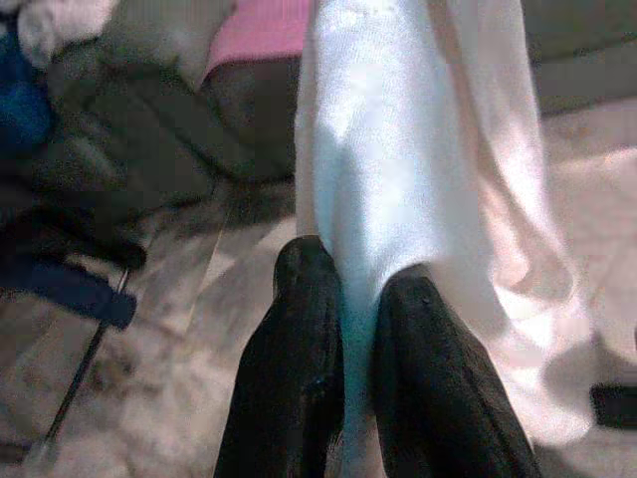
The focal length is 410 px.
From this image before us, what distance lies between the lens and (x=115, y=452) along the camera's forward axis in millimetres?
918

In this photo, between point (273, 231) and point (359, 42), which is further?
point (273, 231)

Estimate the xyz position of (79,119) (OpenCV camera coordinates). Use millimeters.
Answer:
(-592, -289, 980)

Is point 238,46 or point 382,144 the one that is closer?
point 382,144

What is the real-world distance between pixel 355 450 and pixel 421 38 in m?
0.104

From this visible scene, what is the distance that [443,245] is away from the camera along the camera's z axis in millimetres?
90

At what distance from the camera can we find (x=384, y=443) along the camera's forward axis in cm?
6.9

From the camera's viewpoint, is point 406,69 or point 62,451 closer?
point 406,69

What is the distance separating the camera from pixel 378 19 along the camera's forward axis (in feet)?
0.335

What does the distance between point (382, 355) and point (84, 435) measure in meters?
1.185

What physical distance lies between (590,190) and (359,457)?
3.221 feet

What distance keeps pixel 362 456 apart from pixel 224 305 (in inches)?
38.48

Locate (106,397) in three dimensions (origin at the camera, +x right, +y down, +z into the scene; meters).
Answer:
(-0.543, 0.413, 1.015)

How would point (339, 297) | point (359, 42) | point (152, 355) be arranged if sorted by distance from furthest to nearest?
point (152, 355) > point (359, 42) > point (339, 297)

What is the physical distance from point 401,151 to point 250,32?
0.866m

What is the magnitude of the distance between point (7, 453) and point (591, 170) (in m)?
1.454

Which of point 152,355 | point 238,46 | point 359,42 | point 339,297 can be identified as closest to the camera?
point 339,297

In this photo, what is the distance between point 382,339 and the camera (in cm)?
7.0

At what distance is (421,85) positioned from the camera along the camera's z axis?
0.346 feet

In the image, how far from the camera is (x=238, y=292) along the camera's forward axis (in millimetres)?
1017

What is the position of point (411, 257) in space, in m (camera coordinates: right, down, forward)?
(0.018, 0.004, 0.080)

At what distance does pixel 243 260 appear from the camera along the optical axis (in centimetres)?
106.9

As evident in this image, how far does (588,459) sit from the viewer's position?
600 millimetres
